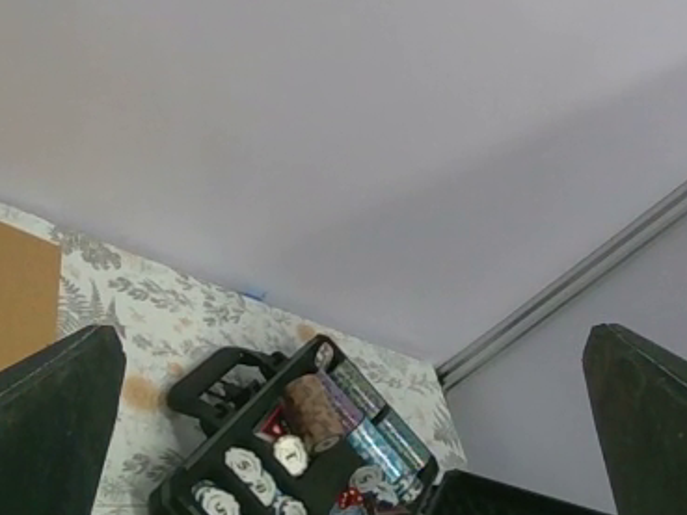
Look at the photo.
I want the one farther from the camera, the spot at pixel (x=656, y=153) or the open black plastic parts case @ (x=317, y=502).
The spot at pixel (x=656, y=153)

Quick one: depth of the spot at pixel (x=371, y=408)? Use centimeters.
88.1cm

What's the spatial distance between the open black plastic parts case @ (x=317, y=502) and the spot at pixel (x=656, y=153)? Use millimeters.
579mm

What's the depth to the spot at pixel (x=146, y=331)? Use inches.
31.8in

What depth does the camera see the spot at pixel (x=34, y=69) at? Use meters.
0.681m

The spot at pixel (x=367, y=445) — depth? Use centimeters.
83.7cm

